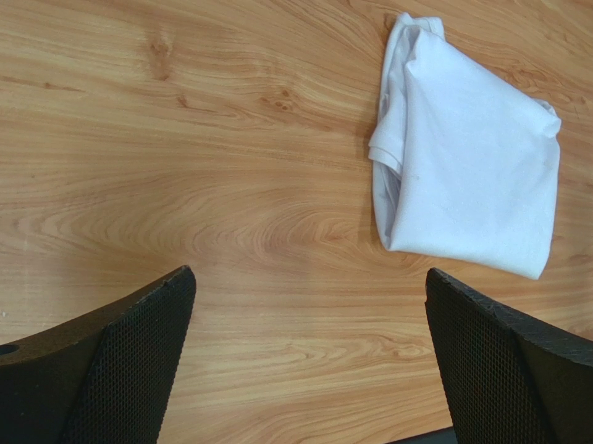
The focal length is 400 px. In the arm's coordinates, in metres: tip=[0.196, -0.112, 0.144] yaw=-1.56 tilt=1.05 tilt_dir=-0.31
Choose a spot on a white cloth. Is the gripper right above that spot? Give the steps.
White cloth: pixel (463, 153)
Spot straight below the gripper: (211, 269)
Gap right in the picture ≈ 0.212 m
Gap up in the picture ≈ 0.103 m
Picture right, in the arm's axes = (cos(yaw), sin(yaw)) = (cos(-1.56), sin(-1.56)) = (0.011, -1.000)
Picture up, in the arm's axes = (-sin(yaw), cos(yaw)) = (1.000, 0.011)
Move = gap right * picture right + gap up * picture up = 0.212 * (0.011, -1.000) + 0.103 * (1.000, 0.011) = (0.105, -0.211) m
New position = tip + move = (0.196, -0.112) + (0.105, -0.211) = (0.301, -0.323) m
Distance to move = sqrt(0.105^2 + (-0.211)^2) = 0.236 m
Lined up (within 0.02 m)? 0.236 >= 0.02, so no
